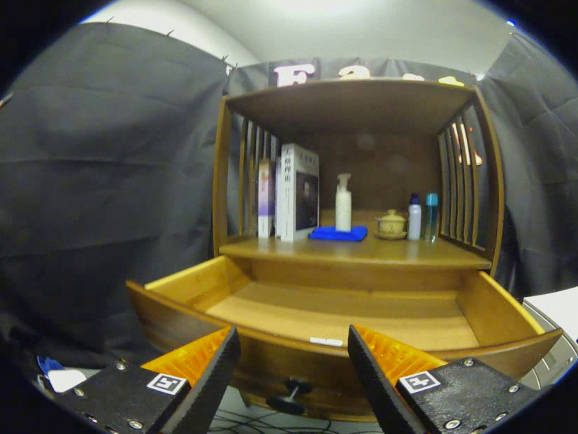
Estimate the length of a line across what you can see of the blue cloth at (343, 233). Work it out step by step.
Actual size ≈ 14.3 cm
Edges: (311, 233), (367, 233)
Size in the image = 367 − 311 = 56 px
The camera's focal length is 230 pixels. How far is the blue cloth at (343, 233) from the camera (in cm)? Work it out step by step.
Distance = focal length × actual size ÷ size in the image = 230 × 14.3 ÷ 56 = 58.7 cm
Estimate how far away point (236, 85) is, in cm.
124.8
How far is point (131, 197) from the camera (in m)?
0.760
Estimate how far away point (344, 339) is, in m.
0.301
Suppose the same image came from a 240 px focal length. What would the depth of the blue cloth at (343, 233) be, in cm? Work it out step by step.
Distance = focal length × actual size ÷ size in the image = 240 × 14.3 ÷ 56 = 61.3 cm
